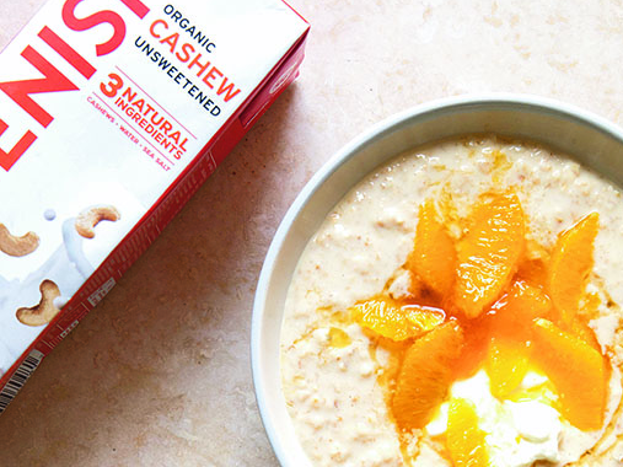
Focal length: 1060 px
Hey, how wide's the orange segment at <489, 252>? 2.0 centimetres
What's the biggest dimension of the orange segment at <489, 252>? 4.4 centimetres
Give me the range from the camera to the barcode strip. 37.1 centimetres
